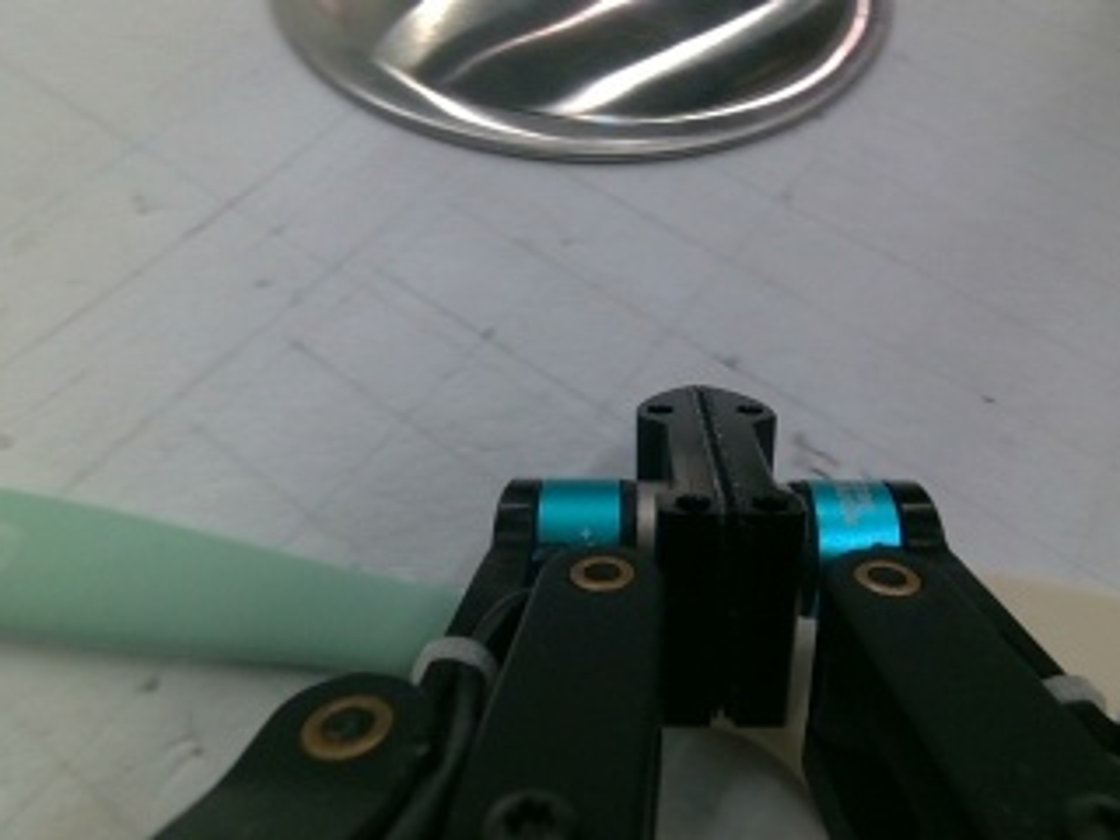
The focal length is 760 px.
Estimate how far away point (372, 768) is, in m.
0.050
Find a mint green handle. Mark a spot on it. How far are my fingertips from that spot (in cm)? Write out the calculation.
Where the fingertips would meet: at (691, 470), depth ≈ 11.4 cm
Mint green handle: at (110, 582), depth ≈ 9.8 cm
Forward = object depth - fingertip depth = 9.8 - 11.4 = -1.6 cm
Right of the fingertips ≈ -7.7 cm
Down from the fingertips ≈ 1.4 cm
Total distance = √(forward² + right² + down²) = √((-1.6)² + (-7.7)² + 1.4²) = 8.0 cm
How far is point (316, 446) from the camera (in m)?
0.114
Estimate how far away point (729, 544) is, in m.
0.074
